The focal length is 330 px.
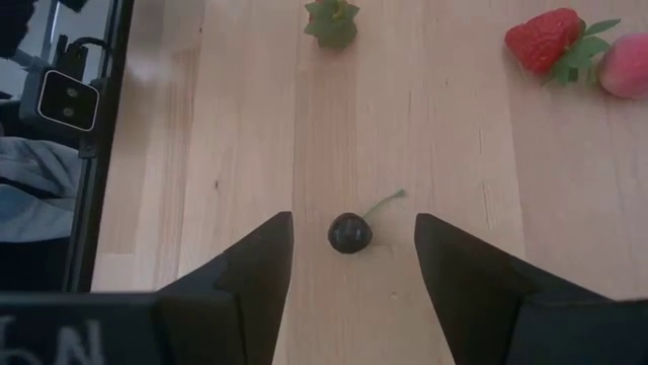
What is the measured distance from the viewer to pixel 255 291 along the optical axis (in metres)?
0.070

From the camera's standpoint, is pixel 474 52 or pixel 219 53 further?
pixel 219 53

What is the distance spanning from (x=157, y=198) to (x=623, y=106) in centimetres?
31.9

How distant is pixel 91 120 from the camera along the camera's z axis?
0.293m

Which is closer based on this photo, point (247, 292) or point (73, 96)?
point (247, 292)

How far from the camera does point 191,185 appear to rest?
261 mm

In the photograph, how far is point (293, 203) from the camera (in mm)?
229

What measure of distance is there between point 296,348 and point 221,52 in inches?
9.39

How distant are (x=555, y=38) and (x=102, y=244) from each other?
0.357 meters

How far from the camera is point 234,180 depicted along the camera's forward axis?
249 millimetres

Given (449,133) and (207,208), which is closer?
(449,133)

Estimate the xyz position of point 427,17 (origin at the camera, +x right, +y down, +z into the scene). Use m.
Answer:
(0.073, -0.113, 0.225)

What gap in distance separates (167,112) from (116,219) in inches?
4.03

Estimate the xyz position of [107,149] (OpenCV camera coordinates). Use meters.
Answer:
(-0.200, -0.031, 0.305)

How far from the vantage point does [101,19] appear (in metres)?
0.340

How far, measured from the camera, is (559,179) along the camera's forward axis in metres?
0.181

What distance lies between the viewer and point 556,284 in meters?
0.064

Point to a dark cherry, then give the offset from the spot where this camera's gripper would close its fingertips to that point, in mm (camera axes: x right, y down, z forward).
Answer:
(348,233), offset (5, 12, 85)
